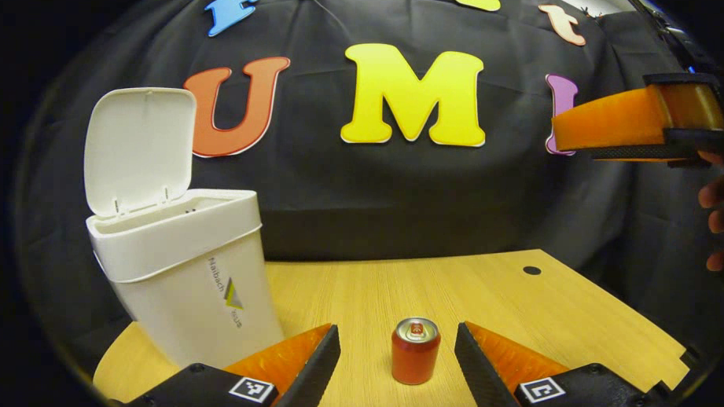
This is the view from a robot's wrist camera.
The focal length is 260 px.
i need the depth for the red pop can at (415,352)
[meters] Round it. The camera is 0.23m from the red pop can at (415,352).
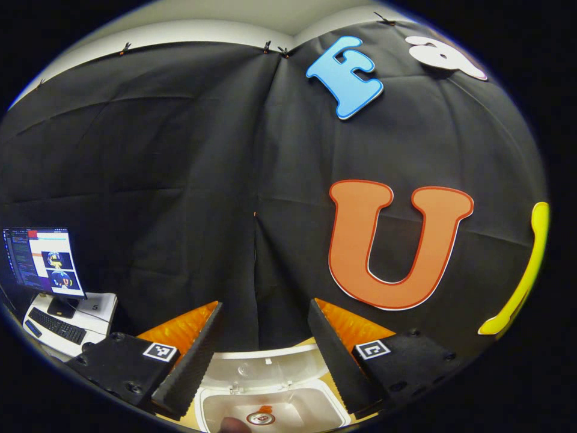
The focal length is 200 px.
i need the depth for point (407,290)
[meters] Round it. The camera is 0.30m from point (407,290).
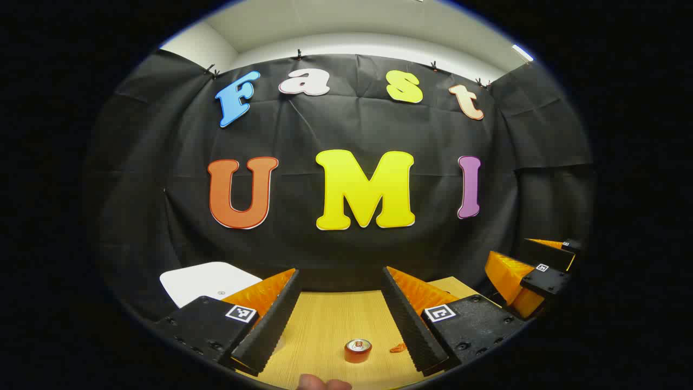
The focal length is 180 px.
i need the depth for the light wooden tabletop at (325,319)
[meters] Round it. The camera is 0.44m from the light wooden tabletop at (325,319).
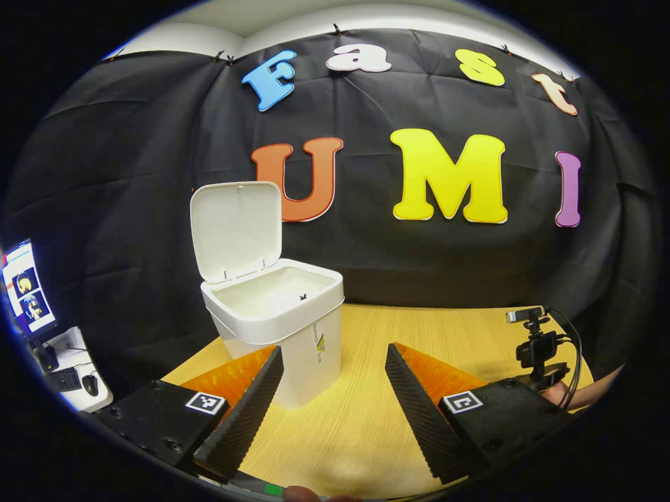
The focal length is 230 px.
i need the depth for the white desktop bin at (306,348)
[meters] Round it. The camera is 0.29m from the white desktop bin at (306,348).
